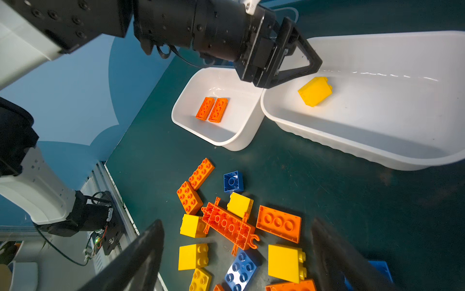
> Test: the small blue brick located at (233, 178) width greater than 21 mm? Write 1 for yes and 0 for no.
1
